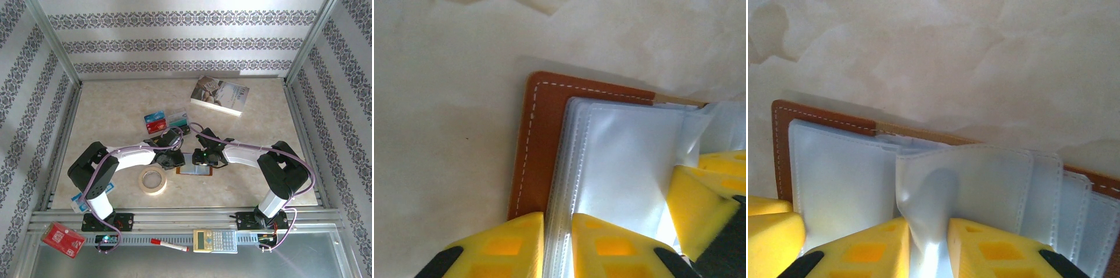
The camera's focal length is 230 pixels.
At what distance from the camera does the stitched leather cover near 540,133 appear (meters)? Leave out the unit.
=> 0.082
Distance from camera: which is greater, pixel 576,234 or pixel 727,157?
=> pixel 727,157
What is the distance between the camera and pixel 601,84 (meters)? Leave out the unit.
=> 0.086
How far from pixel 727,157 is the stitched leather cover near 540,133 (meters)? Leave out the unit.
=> 0.103
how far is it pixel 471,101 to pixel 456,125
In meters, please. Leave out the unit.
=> 0.009
